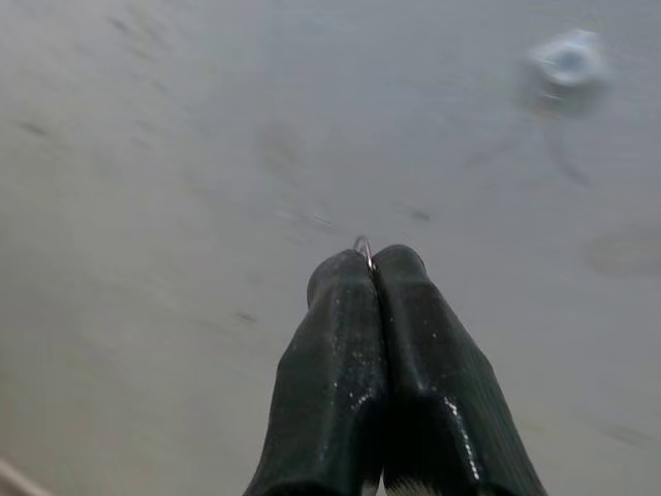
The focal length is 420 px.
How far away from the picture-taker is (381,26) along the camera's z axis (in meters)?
0.367

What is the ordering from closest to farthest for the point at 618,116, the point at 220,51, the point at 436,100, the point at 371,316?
the point at 371,316 → the point at 618,116 → the point at 436,100 → the point at 220,51

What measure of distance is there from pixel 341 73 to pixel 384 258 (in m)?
0.344

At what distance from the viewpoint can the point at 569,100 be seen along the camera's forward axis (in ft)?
1.042

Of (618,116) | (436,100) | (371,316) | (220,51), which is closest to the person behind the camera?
(371,316)

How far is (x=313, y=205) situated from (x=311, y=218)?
0.047 ft

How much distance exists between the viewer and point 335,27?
385 millimetres

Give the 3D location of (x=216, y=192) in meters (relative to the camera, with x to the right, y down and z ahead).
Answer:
(-0.132, -0.058, 0.481)

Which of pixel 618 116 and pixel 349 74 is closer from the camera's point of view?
pixel 618 116

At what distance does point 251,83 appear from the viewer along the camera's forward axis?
0.434 m

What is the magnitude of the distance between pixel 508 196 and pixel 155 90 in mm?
407

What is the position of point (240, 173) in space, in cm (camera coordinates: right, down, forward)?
(-10.0, -7.8, 46.2)

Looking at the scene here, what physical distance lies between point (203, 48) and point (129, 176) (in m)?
0.193

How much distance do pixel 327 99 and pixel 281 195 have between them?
0.361 ft

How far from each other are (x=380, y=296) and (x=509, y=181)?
1.026ft

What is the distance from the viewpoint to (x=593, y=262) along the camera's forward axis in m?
0.339

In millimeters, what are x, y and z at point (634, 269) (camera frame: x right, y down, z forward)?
(240, 20, 328)

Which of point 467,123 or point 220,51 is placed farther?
point 220,51

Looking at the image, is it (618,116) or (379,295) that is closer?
(379,295)

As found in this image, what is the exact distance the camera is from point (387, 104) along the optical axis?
1.244 feet

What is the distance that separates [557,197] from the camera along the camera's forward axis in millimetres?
338

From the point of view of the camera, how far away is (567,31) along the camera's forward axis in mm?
307

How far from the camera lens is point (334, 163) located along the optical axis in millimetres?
414
